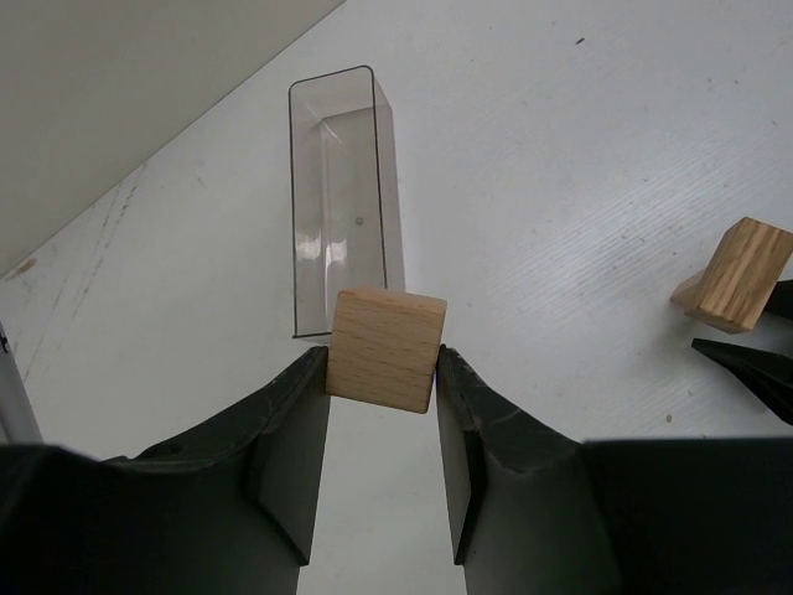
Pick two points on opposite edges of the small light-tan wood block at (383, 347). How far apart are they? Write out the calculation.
Physical span ≈ 3.0 cm
Edges: (331, 338), (436, 357)
Apparent span = √((436 − 331)² + (357 − 338)²) = 107 px
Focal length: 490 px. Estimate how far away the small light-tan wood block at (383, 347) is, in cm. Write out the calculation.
Distance = focal length × physical span / apparent span = 490 × 3.0 / 107 = 13.7 cm
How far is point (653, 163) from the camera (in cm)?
39.0
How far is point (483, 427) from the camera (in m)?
0.08
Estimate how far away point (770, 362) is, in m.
0.30
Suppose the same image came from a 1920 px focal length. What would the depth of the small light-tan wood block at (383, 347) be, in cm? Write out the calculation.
Distance = focal length × physical span / apparent span = 1920 × 3.0 / 107 = 53.8 cm
